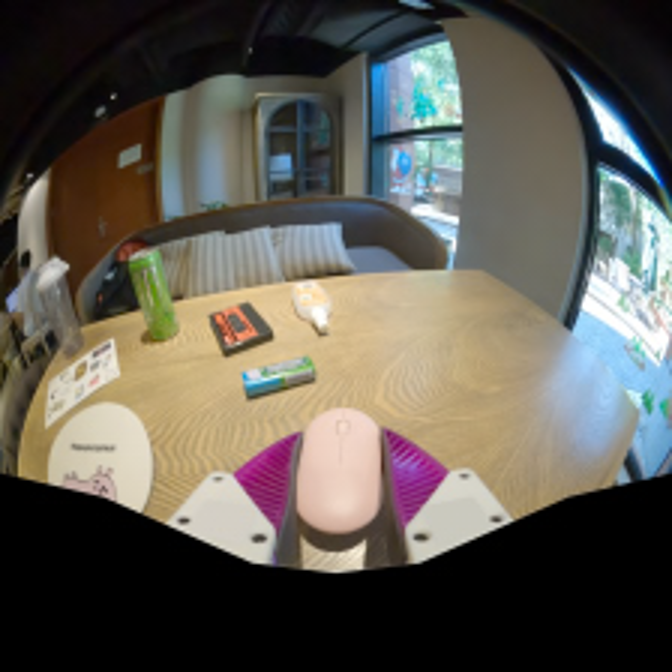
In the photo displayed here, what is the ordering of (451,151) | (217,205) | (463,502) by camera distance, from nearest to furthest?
1. (463,502)
2. (451,151)
3. (217,205)

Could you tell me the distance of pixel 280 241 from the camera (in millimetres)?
1199

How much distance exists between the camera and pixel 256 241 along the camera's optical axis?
45.74 inches

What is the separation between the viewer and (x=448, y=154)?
1272mm

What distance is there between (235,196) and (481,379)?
281.8 centimetres

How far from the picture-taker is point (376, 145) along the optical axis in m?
1.805

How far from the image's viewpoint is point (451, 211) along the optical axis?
1.451m

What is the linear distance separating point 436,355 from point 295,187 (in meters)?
2.401

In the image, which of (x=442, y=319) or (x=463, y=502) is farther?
(x=442, y=319)

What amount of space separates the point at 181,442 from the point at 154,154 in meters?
3.123

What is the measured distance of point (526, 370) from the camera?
0.310 metres

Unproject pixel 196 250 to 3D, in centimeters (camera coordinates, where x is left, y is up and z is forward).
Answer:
(67.0, 40.6, 108.3)

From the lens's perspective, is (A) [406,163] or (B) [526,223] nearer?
(B) [526,223]

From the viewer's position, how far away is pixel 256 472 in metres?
0.103

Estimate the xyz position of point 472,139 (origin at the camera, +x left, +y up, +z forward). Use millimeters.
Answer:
(-657, 946, 854)

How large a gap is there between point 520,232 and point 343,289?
0.889m

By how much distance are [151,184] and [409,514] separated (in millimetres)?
3219

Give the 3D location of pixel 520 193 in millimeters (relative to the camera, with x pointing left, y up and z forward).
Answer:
(-766, 591, 757)

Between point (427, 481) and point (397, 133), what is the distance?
2.211 m

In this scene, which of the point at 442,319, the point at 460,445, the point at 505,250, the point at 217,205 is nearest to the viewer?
the point at 460,445

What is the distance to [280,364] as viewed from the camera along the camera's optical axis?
11.84 inches

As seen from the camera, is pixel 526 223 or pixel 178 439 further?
pixel 526 223

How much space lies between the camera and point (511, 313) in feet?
1.490
